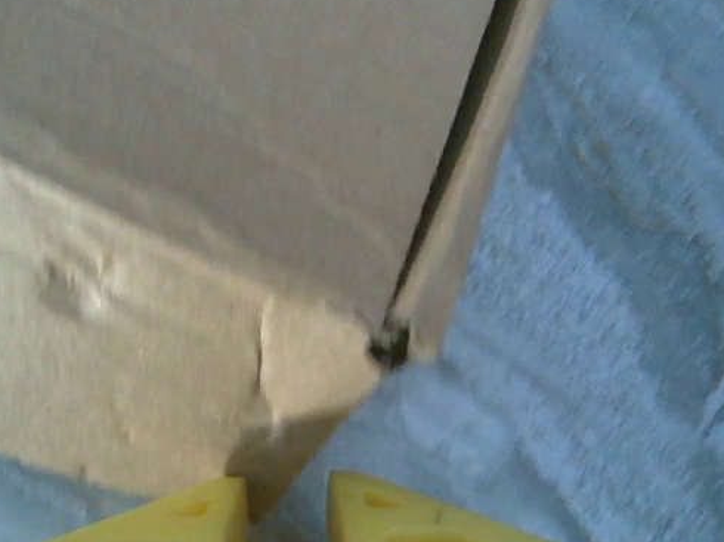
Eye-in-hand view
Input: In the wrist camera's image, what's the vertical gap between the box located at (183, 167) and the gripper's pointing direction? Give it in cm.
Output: Up 5.5 cm
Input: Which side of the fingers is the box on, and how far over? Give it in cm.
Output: Left 1.3 cm
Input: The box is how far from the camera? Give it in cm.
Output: 7.1 cm
